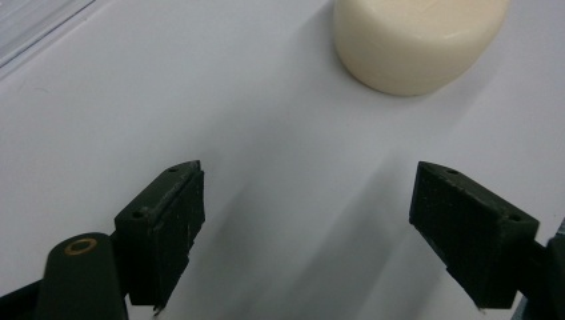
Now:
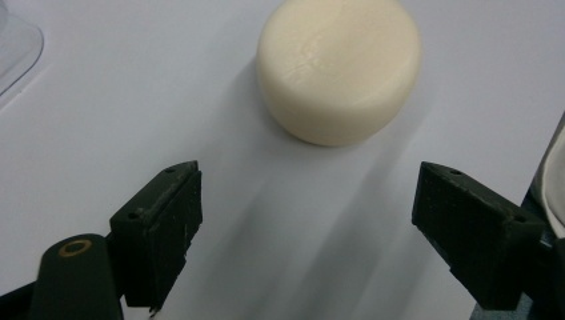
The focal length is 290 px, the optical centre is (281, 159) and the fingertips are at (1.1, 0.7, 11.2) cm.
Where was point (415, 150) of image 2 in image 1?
[479, 111]
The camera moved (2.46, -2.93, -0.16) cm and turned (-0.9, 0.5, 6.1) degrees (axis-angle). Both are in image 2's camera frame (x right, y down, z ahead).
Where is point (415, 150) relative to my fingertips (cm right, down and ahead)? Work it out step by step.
In image 1: (479, 111)
Lens distortion: small
With the camera's turn undone = (479, 111) rotated by (0.9, -0.5, -6.1) degrees = (470, 86)
Shift in y = 86 - 150 = -64 px
Pixels from centre = 86 - 159 = -73 px
Depth = (focal length * move down - pixels from centre * move ahead) / shift = (290 * (-2.93) - (-73) * (-0.16)) / (-64) = (-849.7 - 11.68) / (-64) = -861.38 / (-64) = 13.5 cm
Right of the camera = (x - centre x) * depth / focal length = (415 - 281) * 13.5 / 290 = 6.2 cm
Down from the camera = (y - centre y) * depth / focal length = (150 - 159) * 13.5 / 290 = -0.4 cm
Offset = (right, down, depth) - fingertips = (6.2, -0.4, 13.5) - (1.1, 0.7, 11.2) = (5.1, -1.1, 2.3) cm
Between the fingers? no
